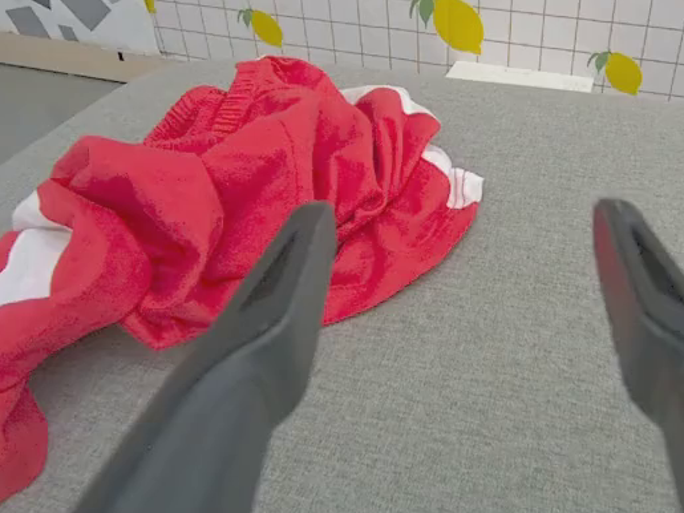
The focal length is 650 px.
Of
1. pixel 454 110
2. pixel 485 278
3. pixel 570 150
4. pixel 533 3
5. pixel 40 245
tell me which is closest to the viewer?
pixel 40 245

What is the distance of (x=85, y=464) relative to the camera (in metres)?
0.254

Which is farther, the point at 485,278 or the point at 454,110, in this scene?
the point at 454,110

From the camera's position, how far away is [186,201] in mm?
259

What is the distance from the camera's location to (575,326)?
0.269 meters

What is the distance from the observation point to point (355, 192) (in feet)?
0.951

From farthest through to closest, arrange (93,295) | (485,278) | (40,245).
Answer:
(485,278) → (40,245) → (93,295)

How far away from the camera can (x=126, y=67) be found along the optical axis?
46.48 inches

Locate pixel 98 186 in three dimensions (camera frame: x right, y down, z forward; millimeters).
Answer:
(-90, -27, 257)

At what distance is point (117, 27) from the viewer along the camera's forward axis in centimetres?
113.6

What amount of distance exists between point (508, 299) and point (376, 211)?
2.76 inches

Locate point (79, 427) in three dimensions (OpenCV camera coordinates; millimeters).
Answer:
(-96, 62, 267)

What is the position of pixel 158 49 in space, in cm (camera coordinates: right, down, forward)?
(-31.0, -35.2, 113.1)

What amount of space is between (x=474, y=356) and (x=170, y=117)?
0.212 metres

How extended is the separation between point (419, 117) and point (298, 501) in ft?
0.628

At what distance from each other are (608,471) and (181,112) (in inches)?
10.67

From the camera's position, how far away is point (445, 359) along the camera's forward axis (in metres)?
0.266

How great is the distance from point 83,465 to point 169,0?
3.156 ft

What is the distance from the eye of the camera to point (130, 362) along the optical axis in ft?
0.944

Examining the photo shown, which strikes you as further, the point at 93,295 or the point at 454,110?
the point at 454,110

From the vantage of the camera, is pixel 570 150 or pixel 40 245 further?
pixel 570 150

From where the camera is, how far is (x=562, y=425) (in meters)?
0.237

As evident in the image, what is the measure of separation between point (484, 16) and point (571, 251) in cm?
65.9
